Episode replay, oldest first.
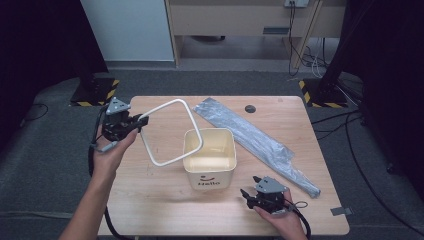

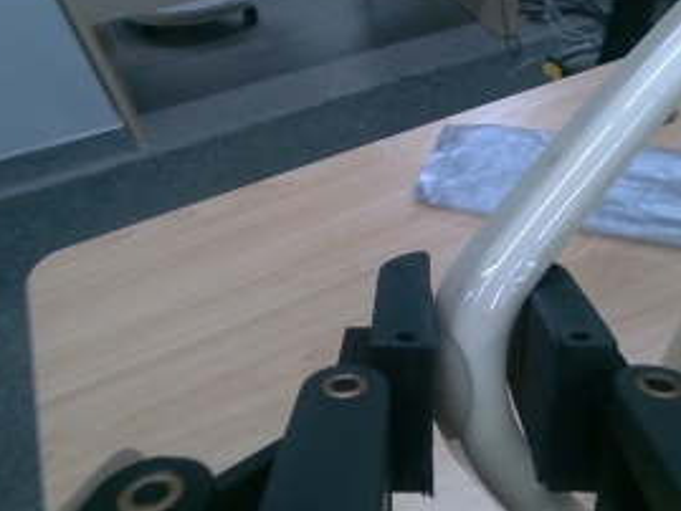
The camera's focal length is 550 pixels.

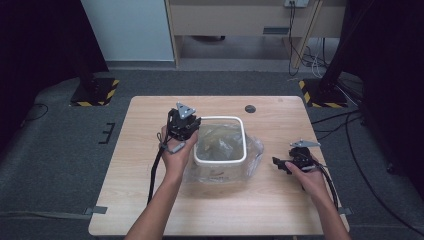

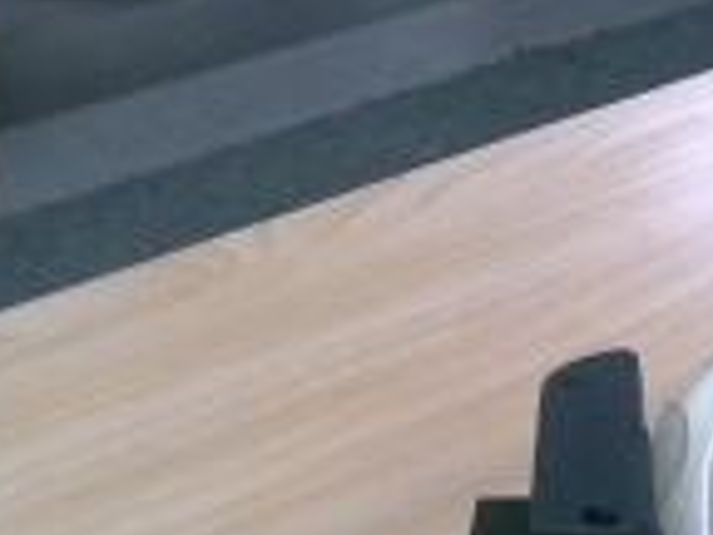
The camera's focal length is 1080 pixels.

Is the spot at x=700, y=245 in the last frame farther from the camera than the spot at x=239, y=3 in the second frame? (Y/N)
N
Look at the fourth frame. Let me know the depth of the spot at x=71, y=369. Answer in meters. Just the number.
0.40
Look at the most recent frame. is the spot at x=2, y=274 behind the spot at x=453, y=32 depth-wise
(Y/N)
N
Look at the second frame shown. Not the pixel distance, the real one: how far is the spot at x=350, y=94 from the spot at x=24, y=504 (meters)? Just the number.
1.19
